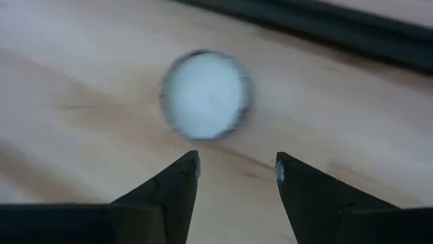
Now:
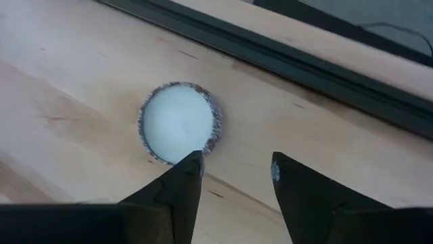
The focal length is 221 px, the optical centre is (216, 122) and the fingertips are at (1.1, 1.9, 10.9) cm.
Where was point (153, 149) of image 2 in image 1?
[178, 124]
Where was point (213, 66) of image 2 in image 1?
[236, 35]
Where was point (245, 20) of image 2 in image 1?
out of view
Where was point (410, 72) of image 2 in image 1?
out of view
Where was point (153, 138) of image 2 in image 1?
[177, 112]
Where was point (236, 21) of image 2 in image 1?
out of view
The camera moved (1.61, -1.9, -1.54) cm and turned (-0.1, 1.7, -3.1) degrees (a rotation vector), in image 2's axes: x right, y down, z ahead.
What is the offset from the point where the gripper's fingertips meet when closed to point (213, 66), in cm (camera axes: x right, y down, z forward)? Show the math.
Match in image 1: (236, 35)
Lens distortion: small
Without the rotation = (236, 35) rotated by (0.1, -1.7, 3.1) degrees = (234, 36)
Shift in y = 36 - 66 = -30 px
Pixels from centre = 36 - 122 = -86 px
Depth = (focal length * move down - pixels from centre * move ahead) / shift = (221 * (-1.9) - (-86) * (-1.54)) / (-30) = (-419.9 - 132.44) / (-30) = -552.34 / (-30) = 18.4 cm
Right of the camera = (x - centre x) * depth / focal length = (213 - 216) * 18.4 / 221 = -0.2 cm
Down from the camera = (y - centre y) * depth / focal length = (66 - 122) * 18.4 / 221 = -4.7 cm
From the fingertips = (right, down, depth) - fingertips = (-0.2, -4.7, 18.4) - (1.1, 1.9, 10.9) = (-1.3, -6.6, 7.5) cm
Between the fingers? no
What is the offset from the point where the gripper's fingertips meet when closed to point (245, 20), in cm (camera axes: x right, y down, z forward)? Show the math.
Match in image 1: out of view, so can't triangulate
Depth by eye: about 16.9 cm
Right of the camera = (x - centre x) * depth / focal length = (245 - 216) * 16.9 / 221 = 2.2 cm
Down from the camera = (y - centre y) * depth / focal length = (20 - 122) * 16.9 / 221 = -7.8 cm
From the fingertips = (right, down, depth) - fingertips = (2.2, -7.8, 16.9) - (1.1, 1.9, 10.9) = (1.1, -9.7, 6.0) cm
Between the fingers? no
